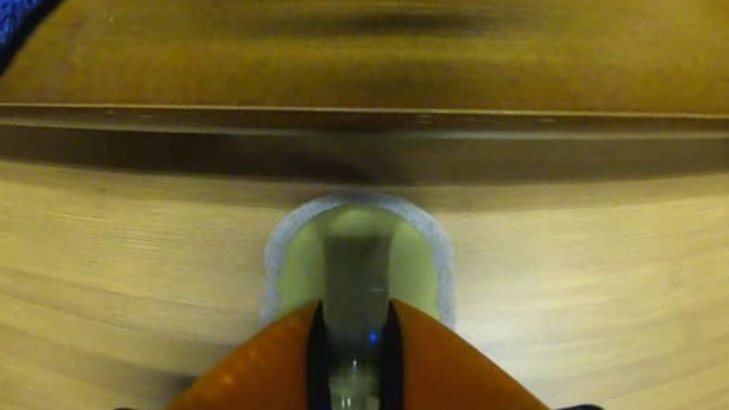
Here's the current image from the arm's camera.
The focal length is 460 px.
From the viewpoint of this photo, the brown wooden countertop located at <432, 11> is 0.094 metres away.
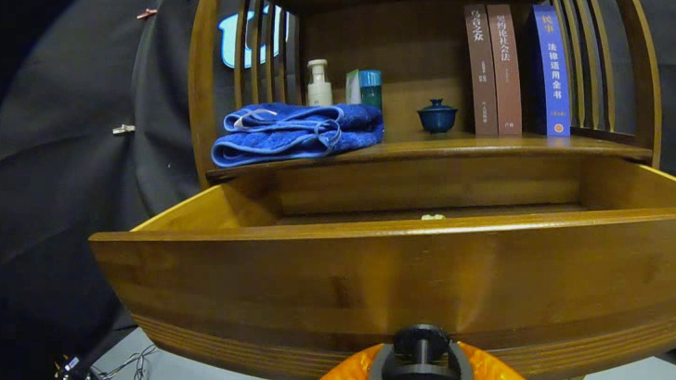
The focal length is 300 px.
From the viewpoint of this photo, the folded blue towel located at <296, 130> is 0.331 metres away.
